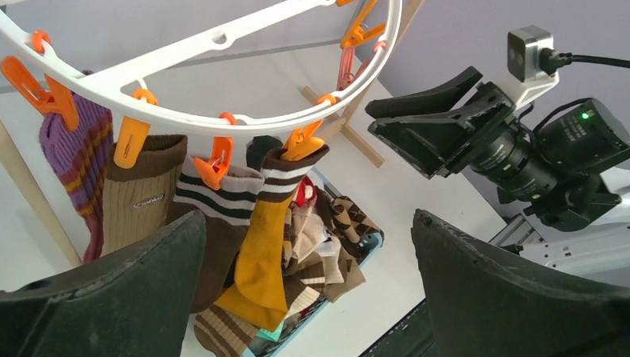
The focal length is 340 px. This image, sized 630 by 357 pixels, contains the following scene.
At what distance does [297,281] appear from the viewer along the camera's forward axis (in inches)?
18.76

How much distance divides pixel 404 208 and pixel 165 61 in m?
0.645

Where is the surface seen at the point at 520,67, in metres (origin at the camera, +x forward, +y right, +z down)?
(0.313, 0.189, -0.102)

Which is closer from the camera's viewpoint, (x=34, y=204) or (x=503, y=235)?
(x=34, y=204)

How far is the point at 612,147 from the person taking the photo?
0.307 meters

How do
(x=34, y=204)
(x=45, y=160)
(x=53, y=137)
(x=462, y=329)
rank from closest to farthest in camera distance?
(x=462, y=329), (x=53, y=137), (x=34, y=204), (x=45, y=160)

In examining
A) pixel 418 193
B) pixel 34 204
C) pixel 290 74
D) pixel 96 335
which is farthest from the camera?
pixel 290 74

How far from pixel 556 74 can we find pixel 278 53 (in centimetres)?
74.5

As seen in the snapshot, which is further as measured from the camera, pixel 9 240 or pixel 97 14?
pixel 97 14

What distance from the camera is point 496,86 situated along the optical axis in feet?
1.111

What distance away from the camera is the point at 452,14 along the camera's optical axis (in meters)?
0.847

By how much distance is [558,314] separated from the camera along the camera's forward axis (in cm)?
6.1

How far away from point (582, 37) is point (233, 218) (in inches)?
30.36

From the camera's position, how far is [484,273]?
87 millimetres

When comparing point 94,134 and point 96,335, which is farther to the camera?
point 94,134

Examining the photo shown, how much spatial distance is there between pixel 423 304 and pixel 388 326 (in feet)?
0.295

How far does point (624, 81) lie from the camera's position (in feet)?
2.125

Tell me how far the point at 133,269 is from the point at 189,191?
22.0 centimetres

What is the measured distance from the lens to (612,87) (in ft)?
2.181

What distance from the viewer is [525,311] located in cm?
7.0

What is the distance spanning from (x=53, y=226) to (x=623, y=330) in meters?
0.427

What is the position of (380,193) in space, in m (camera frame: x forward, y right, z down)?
(0.773, 0.146, 0.033)

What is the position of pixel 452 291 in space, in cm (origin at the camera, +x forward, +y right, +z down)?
(10.6, 4.2, 3.5)
